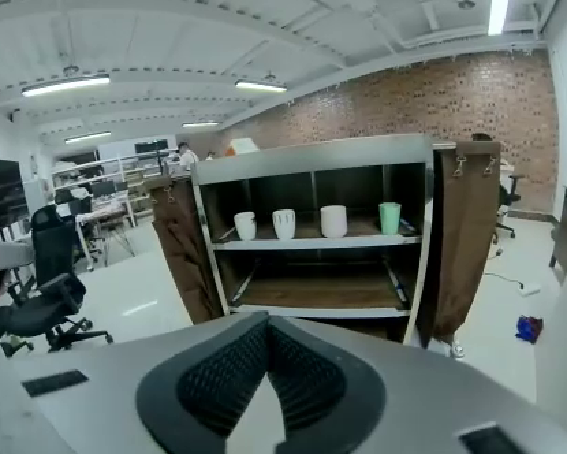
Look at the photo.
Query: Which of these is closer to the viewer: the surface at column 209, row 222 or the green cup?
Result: the green cup
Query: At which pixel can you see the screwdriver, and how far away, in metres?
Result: The camera can't see the screwdriver from here.
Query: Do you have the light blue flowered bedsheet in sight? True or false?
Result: false
